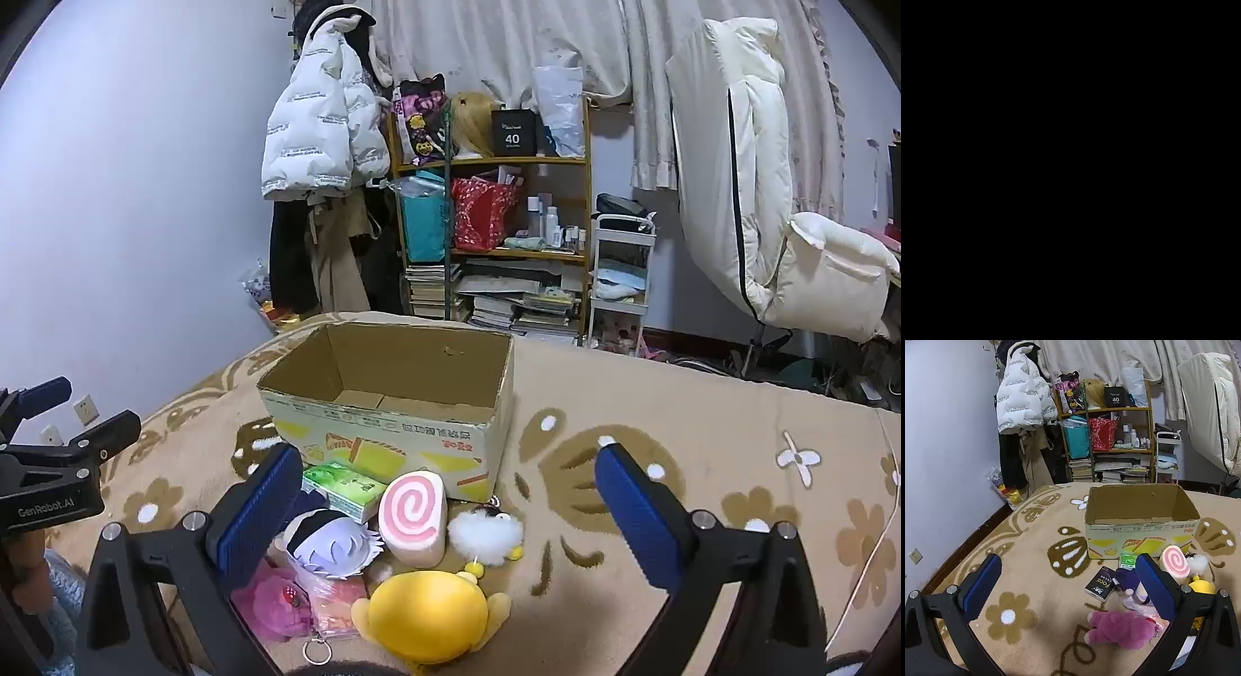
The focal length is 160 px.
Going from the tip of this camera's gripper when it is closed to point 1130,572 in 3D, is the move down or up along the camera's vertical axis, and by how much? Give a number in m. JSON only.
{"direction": "down", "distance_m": 0.076}

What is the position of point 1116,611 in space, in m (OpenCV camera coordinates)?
(0.083, 0.192, 0.243)

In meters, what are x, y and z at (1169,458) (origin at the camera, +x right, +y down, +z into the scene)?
(0.747, -0.380, 1.031)

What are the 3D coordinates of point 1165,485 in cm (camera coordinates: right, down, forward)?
(24.2, -5.9, 36.5)

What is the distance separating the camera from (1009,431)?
0.873 meters

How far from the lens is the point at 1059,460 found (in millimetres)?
1351

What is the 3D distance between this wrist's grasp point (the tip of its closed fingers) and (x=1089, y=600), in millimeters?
208

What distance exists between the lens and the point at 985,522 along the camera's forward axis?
1226 millimetres

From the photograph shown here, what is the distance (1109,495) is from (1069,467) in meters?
0.937

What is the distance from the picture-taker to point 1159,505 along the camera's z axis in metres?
0.398

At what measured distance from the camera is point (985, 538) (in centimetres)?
48.6

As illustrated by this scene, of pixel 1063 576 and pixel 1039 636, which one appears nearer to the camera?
pixel 1039 636

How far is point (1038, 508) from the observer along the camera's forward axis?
59.9 centimetres

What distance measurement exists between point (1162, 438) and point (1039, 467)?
97.7 cm

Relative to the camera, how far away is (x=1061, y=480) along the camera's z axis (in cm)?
142.5

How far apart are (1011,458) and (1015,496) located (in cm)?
32.9

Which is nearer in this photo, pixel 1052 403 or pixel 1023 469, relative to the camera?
pixel 1052 403

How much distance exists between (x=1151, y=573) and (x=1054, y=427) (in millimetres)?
1418

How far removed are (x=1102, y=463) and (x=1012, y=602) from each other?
119.0 cm

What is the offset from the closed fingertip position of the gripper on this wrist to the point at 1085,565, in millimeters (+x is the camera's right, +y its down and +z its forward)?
(32, 95, 218)

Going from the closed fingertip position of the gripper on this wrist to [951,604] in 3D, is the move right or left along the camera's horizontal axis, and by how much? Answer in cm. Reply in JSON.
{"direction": "left", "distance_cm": 5.3}

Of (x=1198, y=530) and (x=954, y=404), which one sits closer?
(x=1198, y=530)

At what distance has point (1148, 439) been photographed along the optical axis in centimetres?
108.0

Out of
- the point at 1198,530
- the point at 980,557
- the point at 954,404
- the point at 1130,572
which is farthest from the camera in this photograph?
the point at 954,404

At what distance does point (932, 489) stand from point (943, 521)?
0.248m

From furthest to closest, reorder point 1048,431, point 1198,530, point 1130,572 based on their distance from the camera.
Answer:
1. point 1048,431
2. point 1198,530
3. point 1130,572

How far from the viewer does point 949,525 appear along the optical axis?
0.908 metres
